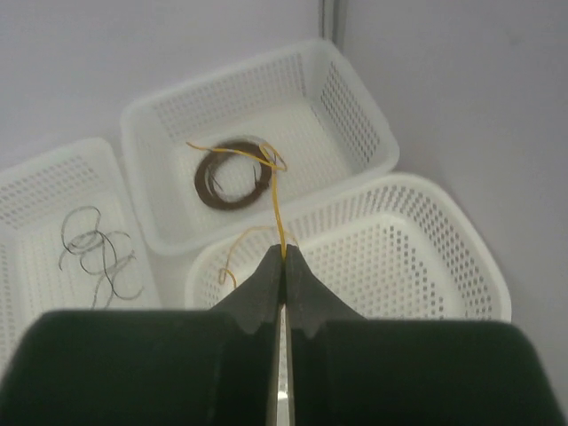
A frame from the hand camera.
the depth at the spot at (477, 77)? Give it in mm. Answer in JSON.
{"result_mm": 358}

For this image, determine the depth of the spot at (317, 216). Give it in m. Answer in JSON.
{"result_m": 0.485}

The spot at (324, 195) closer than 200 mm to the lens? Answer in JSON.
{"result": false}

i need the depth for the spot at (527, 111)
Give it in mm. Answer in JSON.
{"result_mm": 319}

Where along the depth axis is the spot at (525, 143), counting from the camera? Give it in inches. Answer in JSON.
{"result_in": 13.2}

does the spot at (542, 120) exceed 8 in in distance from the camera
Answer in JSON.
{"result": true}

